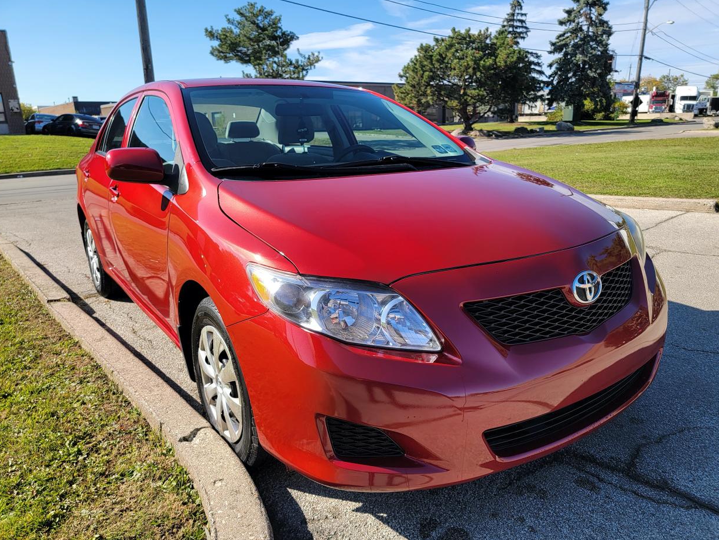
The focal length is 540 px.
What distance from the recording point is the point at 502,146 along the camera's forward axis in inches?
963

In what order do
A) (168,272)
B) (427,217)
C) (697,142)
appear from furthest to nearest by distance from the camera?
(697,142), (168,272), (427,217)

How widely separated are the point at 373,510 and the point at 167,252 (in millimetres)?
1502

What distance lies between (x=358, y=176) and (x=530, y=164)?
11.9 metres

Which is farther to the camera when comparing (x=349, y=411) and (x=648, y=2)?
(x=648, y=2)

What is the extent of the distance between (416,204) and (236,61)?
4481 cm

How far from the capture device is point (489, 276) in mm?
1843

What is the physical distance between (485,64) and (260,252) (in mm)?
37432

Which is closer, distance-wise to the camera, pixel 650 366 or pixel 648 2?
pixel 650 366

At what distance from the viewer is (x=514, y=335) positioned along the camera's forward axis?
1.81m

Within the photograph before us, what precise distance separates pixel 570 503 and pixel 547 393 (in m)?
0.60

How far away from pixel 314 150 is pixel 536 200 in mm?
1274

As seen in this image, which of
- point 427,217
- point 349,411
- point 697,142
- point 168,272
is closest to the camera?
point 349,411

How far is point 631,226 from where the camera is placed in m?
2.61

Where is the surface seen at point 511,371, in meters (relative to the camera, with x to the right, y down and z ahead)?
(0.49, 0.33, 1.74)

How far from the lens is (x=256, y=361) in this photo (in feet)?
6.28

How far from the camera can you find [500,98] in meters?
37.3

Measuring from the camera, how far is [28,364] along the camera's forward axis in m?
3.33

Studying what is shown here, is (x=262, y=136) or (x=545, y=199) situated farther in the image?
(x=262, y=136)

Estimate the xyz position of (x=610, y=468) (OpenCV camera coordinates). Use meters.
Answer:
(1.06, 0.84, 2.27)

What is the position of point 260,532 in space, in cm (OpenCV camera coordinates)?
(-35, 92, 188)

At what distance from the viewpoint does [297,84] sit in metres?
3.57

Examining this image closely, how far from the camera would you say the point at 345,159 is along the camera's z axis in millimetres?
2950
